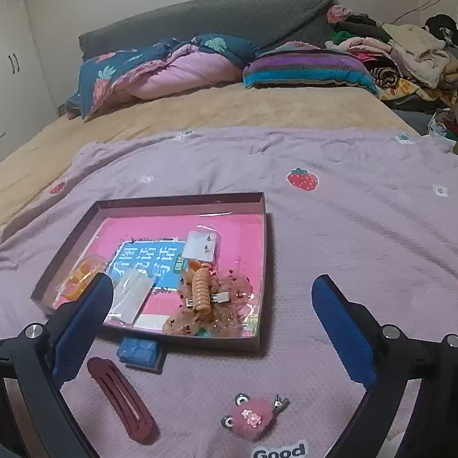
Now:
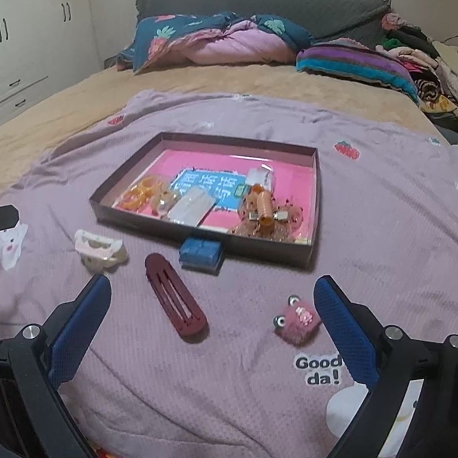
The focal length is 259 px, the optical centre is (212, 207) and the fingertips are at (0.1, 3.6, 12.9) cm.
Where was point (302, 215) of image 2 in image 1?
[250, 285]
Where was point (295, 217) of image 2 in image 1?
[242, 291]
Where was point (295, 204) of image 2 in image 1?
[240, 275]
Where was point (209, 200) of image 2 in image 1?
[147, 282]
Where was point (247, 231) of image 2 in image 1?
[186, 322]
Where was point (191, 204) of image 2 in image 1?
[127, 292]
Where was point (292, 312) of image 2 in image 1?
[238, 415]
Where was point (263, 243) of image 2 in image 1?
[201, 340]
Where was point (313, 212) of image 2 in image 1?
[263, 279]
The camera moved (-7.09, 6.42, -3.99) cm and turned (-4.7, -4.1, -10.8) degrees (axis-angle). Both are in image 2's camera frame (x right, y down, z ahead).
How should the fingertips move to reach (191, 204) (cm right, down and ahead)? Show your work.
Same point in image 1: (127, 292)
Lens distortion: too large to triangulate
Depth by eye ≈ 34.9 cm
Right of the camera = (x - centre x) × depth / focal length = (191 - 212) × 34.9 / 259 = -2.8 cm
Down from the camera = (y - centre y) × depth / focal length = (204 - 207) × 34.9 / 259 = -0.4 cm
Offset = (right, down, depth) - fingertips = (-2.8, -0.4, 34.9) - (0.1, 3.6, 12.9) = (-2.9, -4.0, 22.0) cm
Between the fingers? no
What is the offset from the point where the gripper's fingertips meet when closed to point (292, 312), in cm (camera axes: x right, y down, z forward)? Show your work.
Same point in image 1: (238, 415)
Lens distortion: too large to triangulate
Depth by eye ≈ 21.5 cm
Right of the camera ≈ 7.3 cm
Down from the camera ≈ 9.7 cm
Offset = (right, down, depth) - fingertips = (7.3, 9.7, 21.5) - (0.1, 3.6, 12.9) = (7.2, 6.1, 8.6) cm
Between the fingers? no
